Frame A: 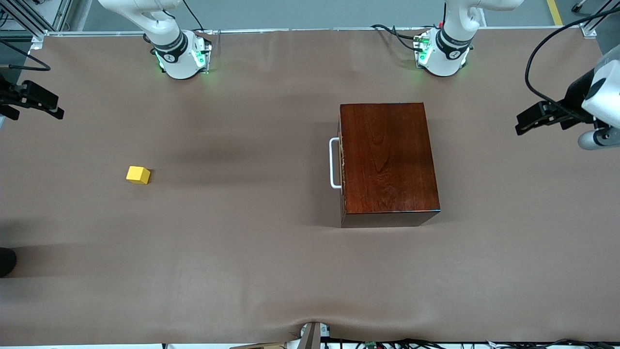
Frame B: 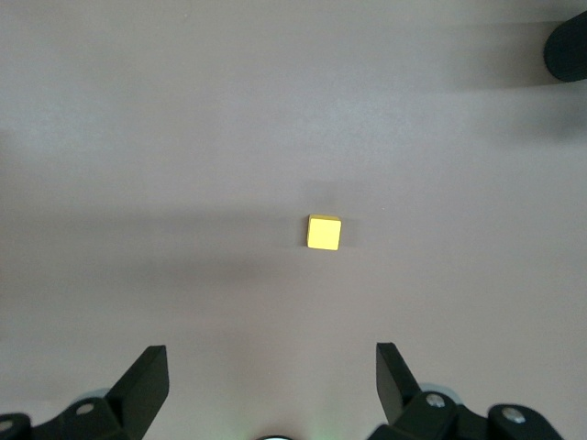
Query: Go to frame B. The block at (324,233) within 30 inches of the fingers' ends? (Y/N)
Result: Y
